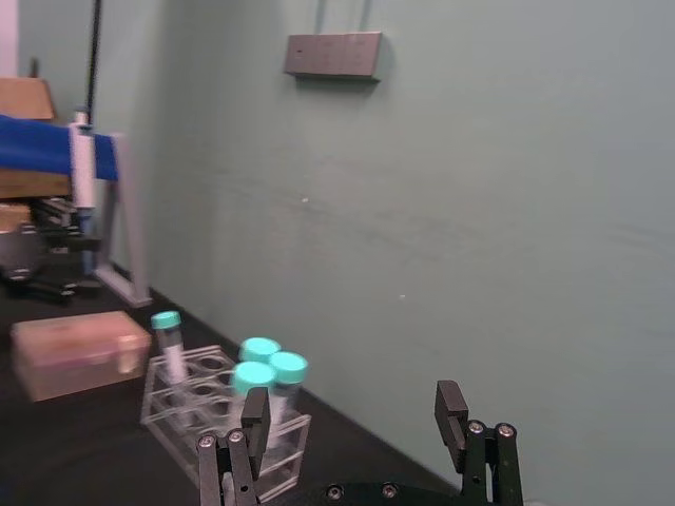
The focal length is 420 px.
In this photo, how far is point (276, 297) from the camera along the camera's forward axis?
1.102m

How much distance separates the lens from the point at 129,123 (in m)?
1.510

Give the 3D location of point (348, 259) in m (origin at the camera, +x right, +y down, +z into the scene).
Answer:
(0.029, 0.013, 0.950)

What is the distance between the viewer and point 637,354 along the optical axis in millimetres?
623

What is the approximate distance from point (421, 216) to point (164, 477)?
632 millimetres

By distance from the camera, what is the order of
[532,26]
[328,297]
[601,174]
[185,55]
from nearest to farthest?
[601,174] < [532,26] < [328,297] < [185,55]

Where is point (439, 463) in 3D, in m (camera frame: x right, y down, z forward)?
(0.213, 0.430, 0.848)

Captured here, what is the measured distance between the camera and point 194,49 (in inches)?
49.18

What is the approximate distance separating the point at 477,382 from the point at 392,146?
49.8 centimetres

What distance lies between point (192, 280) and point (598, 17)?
3.945 ft

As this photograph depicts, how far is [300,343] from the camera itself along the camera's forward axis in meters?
1.062

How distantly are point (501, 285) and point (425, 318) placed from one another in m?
0.169

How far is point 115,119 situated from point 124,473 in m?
1.545

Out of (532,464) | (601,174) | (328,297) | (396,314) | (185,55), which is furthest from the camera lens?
(185,55)

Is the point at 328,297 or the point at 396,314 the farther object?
the point at 328,297

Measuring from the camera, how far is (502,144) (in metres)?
0.727

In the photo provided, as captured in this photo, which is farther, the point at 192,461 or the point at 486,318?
the point at 486,318

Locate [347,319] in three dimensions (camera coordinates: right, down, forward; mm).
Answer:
(27, 152, 964)

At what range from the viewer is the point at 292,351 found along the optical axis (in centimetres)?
107.9

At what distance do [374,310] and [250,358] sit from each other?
0.568 metres

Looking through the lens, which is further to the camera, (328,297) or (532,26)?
(328,297)

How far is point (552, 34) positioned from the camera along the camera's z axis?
671 millimetres

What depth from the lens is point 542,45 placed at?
0.681 metres
